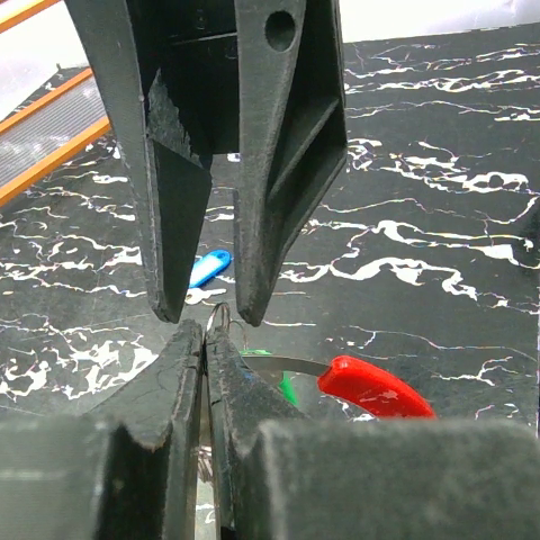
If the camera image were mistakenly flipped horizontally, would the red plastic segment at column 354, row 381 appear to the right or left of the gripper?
left
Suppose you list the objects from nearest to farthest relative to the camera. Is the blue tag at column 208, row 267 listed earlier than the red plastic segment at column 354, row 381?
no
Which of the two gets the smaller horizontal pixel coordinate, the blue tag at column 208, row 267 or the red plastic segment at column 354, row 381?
the blue tag
